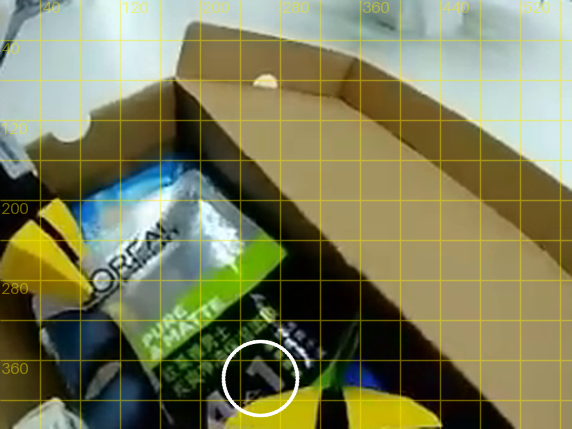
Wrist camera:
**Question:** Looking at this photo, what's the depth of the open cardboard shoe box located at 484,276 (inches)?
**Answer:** 6.1 in.

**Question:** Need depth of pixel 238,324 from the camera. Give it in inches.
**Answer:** 5.9 in.

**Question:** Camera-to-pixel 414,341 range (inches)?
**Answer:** 4.5 in.

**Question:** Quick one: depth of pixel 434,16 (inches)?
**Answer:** 18.6 in.

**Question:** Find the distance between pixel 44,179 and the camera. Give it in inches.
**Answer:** 9.3 in.

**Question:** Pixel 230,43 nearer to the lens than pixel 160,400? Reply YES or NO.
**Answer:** NO.

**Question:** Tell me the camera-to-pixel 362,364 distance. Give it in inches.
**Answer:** 5.5 in.

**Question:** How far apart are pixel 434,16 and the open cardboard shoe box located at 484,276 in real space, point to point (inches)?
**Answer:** 17.7 in.

